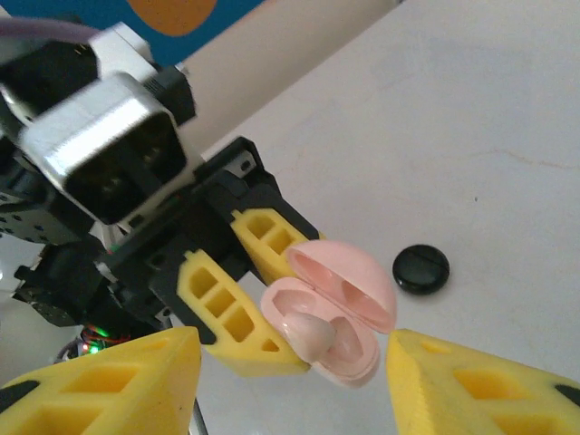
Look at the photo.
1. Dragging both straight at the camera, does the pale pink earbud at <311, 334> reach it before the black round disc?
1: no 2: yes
2
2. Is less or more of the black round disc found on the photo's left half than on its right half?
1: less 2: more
1
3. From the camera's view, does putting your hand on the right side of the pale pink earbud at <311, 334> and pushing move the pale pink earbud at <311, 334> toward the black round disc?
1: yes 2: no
2
